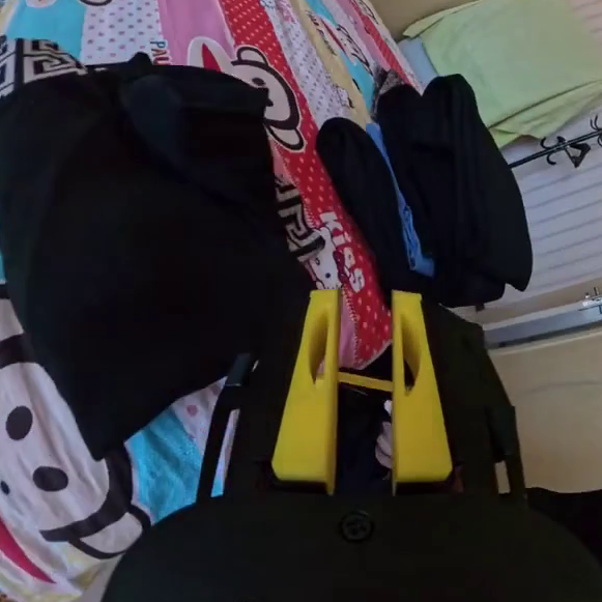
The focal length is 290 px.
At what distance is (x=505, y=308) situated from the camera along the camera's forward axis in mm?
2061

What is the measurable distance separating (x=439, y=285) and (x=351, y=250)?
0.162 m

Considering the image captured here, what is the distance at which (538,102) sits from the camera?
1207 millimetres

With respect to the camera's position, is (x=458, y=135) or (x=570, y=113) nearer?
(x=458, y=135)

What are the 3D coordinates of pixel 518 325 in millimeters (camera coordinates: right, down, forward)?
(1483, 178, 1638)

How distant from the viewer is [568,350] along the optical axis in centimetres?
117.6

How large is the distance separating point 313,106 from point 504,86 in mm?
1856

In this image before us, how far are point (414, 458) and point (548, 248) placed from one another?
252.4cm

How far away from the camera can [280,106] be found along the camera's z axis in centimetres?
39.4

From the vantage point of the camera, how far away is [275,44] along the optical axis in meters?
0.422

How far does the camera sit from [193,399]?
0.224 metres

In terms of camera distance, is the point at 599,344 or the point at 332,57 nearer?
the point at 332,57

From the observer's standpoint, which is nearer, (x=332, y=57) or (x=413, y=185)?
(x=413, y=185)

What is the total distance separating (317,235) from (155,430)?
27.6cm

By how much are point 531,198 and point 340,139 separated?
85.07 inches

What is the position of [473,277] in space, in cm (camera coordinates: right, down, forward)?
(26.1, -3.7, 39.4)

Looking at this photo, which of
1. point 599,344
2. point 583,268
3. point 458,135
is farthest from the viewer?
point 583,268

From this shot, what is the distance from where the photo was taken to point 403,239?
1.330 feet

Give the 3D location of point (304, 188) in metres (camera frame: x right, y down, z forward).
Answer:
(0.000, -0.150, 0.379)

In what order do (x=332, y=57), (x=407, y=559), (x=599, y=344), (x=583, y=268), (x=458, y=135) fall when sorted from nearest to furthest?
(x=407, y=559) → (x=458, y=135) → (x=332, y=57) → (x=599, y=344) → (x=583, y=268)

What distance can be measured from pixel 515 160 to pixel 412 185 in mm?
2035

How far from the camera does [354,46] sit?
65.6cm

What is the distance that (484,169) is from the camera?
34.9 centimetres
